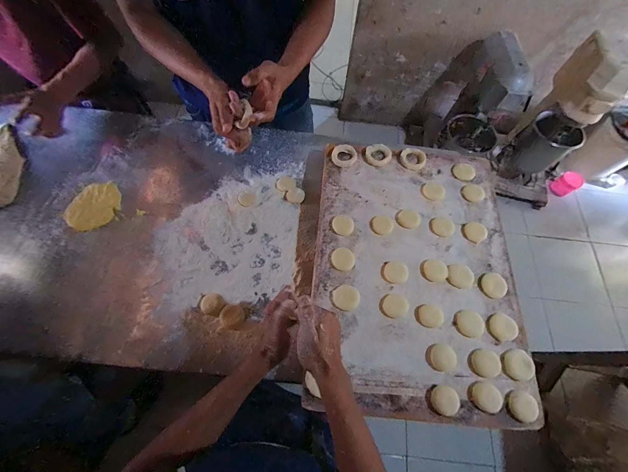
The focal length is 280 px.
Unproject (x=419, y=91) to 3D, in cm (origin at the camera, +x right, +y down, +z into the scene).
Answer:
(66.5, -90.8, 174.5)

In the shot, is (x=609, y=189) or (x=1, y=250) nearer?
(x=1, y=250)

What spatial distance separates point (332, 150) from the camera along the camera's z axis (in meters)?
0.69

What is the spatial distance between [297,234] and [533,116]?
5.720 feet

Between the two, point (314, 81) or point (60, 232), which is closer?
point (60, 232)

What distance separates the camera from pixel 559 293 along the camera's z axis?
1538mm

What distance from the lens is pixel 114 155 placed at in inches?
28.45

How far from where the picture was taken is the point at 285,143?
29.92 inches

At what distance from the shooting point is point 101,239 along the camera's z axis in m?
0.65

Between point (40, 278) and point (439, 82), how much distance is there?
6.674 feet

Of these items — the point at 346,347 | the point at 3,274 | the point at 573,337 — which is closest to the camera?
the point at 346,347

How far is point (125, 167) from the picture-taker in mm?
719

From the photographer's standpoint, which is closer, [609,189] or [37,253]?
[37,253]

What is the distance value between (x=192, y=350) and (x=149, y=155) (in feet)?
1.70

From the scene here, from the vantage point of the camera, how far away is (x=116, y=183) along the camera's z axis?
2.242ft

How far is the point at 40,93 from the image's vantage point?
68.8 cm

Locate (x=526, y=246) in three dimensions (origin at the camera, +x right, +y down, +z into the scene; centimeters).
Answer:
(134.5, 6.3, 175.6)

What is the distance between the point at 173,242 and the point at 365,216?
0.45 metres

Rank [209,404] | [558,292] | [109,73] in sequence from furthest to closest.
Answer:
1. [558,292]
2. [109,73]
3. [209,404]

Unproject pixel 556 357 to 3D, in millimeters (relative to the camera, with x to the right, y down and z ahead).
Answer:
(1050, 529, 1202)

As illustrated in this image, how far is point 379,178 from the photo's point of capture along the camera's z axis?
67.5 cm

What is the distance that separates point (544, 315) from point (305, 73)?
1737 mm

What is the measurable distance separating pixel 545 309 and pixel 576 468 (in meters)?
0.70
